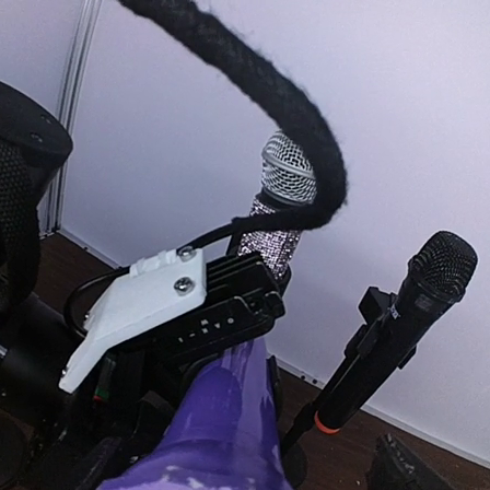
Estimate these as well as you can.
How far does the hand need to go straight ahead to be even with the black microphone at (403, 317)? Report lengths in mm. Roughly 159 millimeters
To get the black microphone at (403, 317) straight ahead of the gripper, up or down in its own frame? Down
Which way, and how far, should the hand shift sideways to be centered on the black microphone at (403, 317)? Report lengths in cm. Right by 11.8 centimeters
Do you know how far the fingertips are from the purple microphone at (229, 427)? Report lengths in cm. Roughly 1.3 centimeters
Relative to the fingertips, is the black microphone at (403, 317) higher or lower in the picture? Higher
